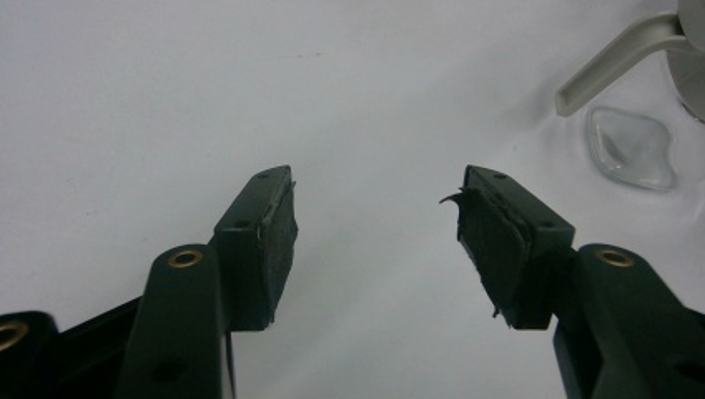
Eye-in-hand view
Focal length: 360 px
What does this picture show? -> Two dark gripper fingers are held open over a white surface, with a small clear object and part of a grey item with a handle-like arm at the upper right.
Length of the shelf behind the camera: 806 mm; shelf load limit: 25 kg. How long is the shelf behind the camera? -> 806 mm
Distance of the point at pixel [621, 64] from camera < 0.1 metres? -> no
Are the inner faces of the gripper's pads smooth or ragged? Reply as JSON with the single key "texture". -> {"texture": "ragged"}
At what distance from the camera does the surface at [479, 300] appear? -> roughly 0.203 metres
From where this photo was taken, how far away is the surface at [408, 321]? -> roughly 0.192 metres
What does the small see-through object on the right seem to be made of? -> It seems to be made of clear plastic.
